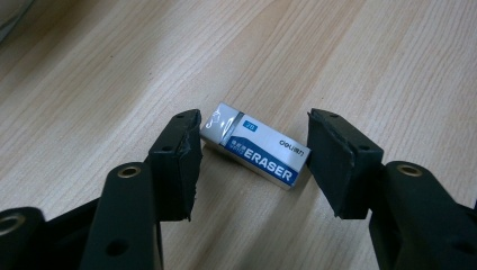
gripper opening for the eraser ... 1.8 centimeters.
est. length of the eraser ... 4.0 centimeters.
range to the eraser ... 9.5 centimeters.
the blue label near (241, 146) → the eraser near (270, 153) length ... 1.2 centimeters.
